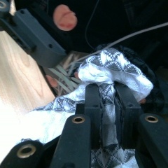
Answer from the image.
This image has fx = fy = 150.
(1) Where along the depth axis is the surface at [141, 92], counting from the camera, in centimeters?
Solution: around 9.2 centimeters
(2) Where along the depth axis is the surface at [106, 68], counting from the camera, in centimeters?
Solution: around 9.0 centimeters
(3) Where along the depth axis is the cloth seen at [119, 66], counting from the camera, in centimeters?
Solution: around 8.6 centimeters
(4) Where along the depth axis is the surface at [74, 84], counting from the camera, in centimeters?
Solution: around 11.4 centimeters
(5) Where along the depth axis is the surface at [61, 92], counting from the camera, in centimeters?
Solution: around 14.7 centimeters
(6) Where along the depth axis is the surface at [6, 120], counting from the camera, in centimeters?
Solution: around 16.9 centimeters
